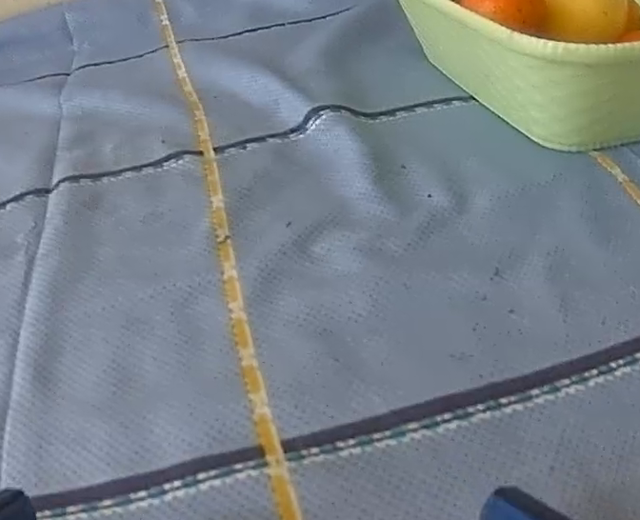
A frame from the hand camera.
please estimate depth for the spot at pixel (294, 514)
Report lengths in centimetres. Approx. 16.8 cm
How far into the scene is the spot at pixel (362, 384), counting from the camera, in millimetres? Approx. 198 mm
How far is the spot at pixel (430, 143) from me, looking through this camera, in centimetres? Approx. 29.3 cm
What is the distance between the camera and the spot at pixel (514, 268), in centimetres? Approx. 22.9 cm
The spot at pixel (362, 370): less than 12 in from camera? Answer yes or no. Yes
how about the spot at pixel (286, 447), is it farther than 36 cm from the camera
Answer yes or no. No
